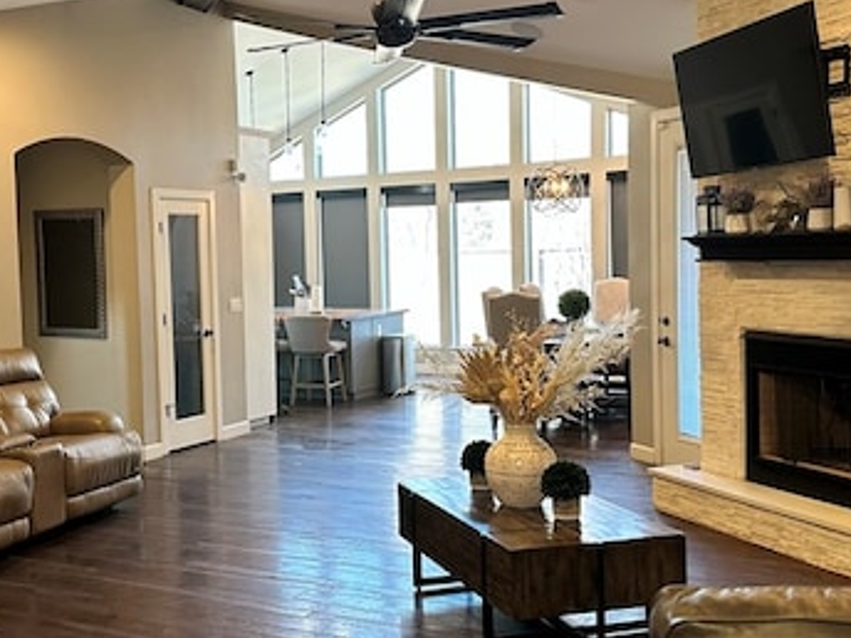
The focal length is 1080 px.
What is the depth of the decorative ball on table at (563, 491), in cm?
409.0
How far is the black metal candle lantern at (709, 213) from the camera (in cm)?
568.8
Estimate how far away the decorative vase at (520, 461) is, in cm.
415.6
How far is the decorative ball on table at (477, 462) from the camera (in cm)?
458.6
